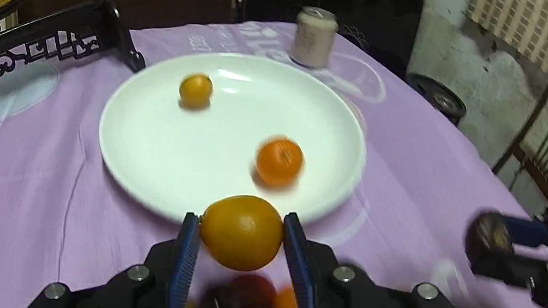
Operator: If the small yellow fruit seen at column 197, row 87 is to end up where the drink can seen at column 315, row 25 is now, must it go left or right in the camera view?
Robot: right
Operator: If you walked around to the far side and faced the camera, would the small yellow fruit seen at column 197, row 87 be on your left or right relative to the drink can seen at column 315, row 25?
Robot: right
